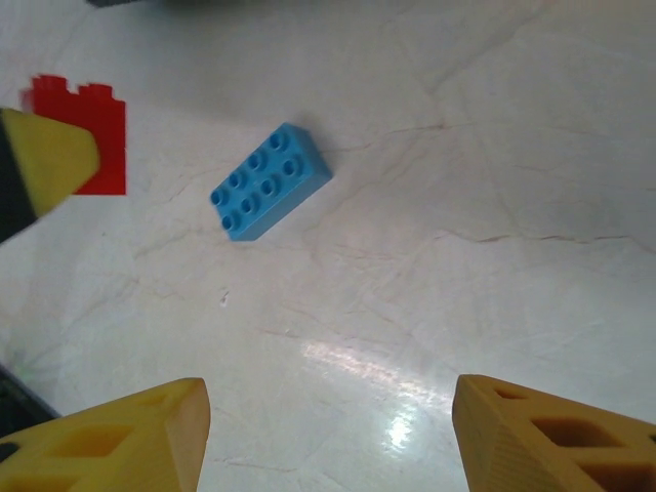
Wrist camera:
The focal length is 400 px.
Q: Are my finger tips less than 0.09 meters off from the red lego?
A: no
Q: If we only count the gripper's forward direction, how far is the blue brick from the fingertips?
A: 0.123 meters
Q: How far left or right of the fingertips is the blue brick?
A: left 0.020 meters
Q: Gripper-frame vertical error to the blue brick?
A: up 0.020 meters
